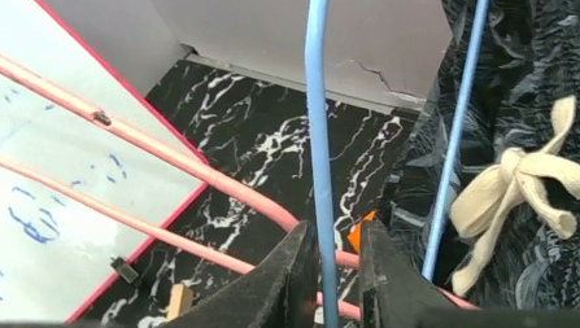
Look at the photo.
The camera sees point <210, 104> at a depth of seventy-nine centimetres.
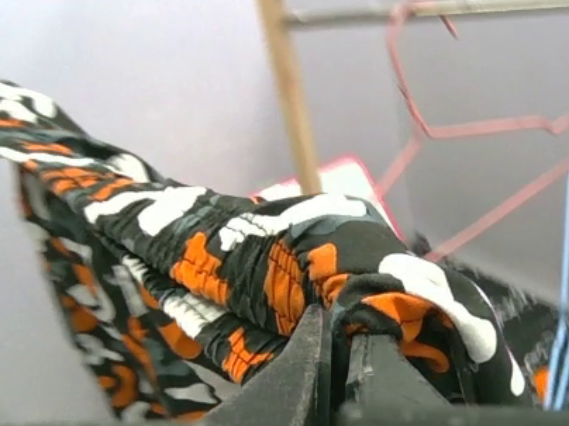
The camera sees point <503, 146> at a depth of ninety-four centimetres.
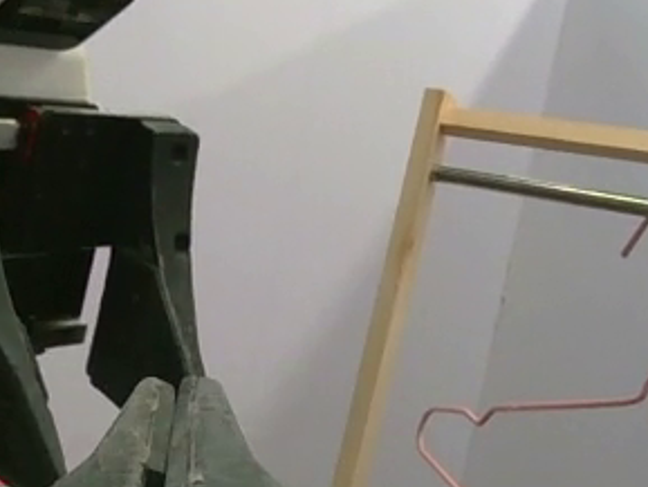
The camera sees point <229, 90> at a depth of ninety-five centimetres.
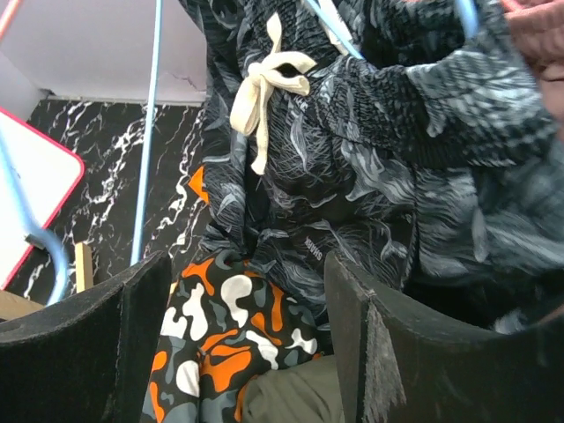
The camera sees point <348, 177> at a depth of twenty-one centimetres.
